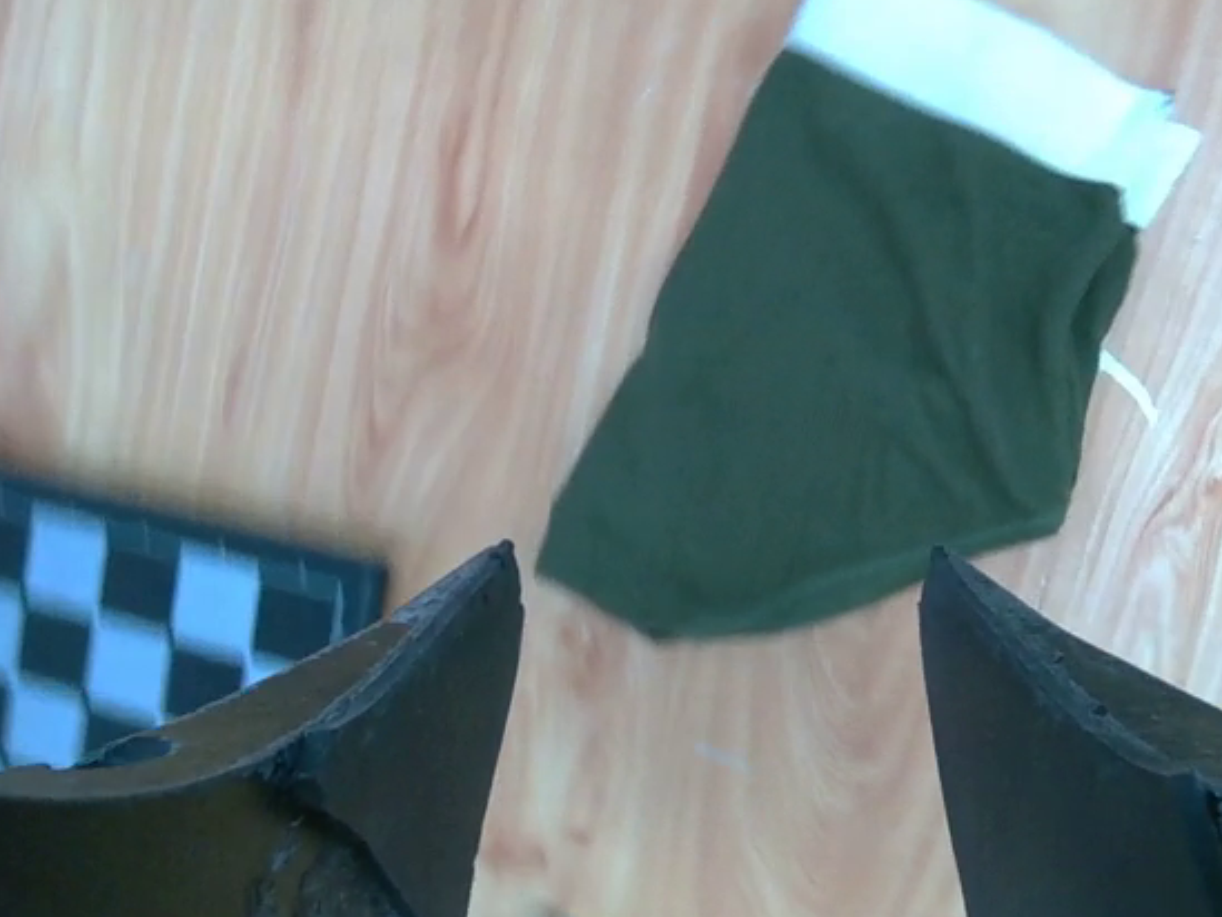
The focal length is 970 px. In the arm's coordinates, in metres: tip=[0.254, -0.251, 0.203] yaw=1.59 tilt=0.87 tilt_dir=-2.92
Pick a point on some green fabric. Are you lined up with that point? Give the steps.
Green fabric: at (840, 428)
Going straight down, the gripper lands at: (850, 482)
Error right in the picture ≈ -0.004 m
Error up in the picture ≈ 0.019 m
Picture right, in the arm's axes = (cos(yaw), sin(yaw)) = (cos(1.59), sin(1.59)) = (-0.019, 1.000)
Picture up, in the arm's axes = (-sin(yaw), cos(yaw)) = (-1.000, -0.019)
Move = error right × picture right + error up × picture up = -0.004 × (-0.019, 1.000) + 0.019 × (-1.000, -0.019) = (-0.019, -0.004) m
Goal = tip + move = (0.254, -0.251) + (-0.019, -0.004) = (0.235, -0.255) m
Distance to move = √((-0.019)² + (-0.004)²) = 0.019 m
Lined up (within 0.02 m)? 0.019 < 0.02, so yes
